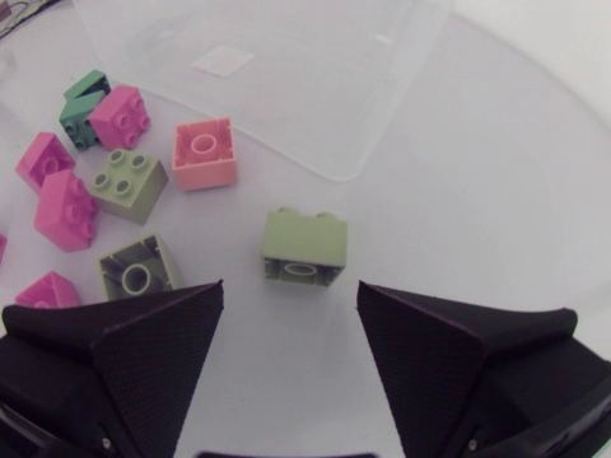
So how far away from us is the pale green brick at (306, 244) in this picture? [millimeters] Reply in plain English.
From where the picture was taken, the pale green brick at (306, 244) is about 107 millimeters away.

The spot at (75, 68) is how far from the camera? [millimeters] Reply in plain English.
Looking through the camera, the spot at (75, 68) is about 196 millimeters away.

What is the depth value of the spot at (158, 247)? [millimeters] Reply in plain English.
The depth of the spot at (158, 247) is 108 millimeters.

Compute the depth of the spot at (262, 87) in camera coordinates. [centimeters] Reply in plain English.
Seen from the camera, the spot at (262, 87) lies at a depth of 19.1 centimeters.

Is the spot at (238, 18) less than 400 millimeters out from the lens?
Yes.

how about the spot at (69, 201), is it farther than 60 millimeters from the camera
Yes.

